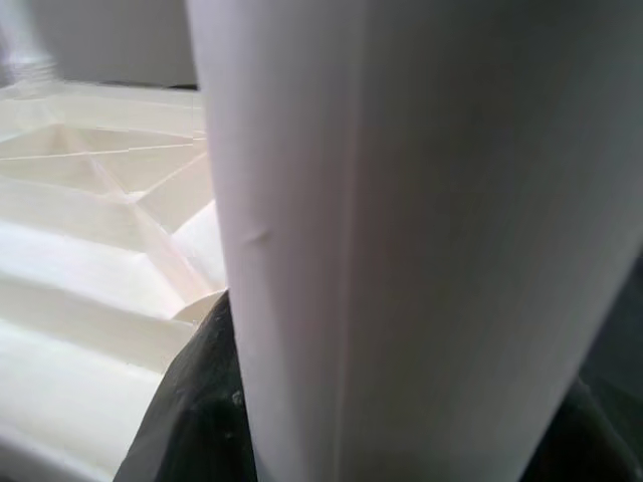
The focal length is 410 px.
- closer to camera (the spot at column 379, row 47 vs the spot at column 217, row 306): The spot at column 379, row 47
- measured depth of the spot at column 397, row 323: 5.1 centimeters
- the spot at column 172, row 374 depth from viewpoint: 6.4 centimeters
- dist the spot at column 393, row 97 to the spot at column 82, row 355: 15.3 centimeters
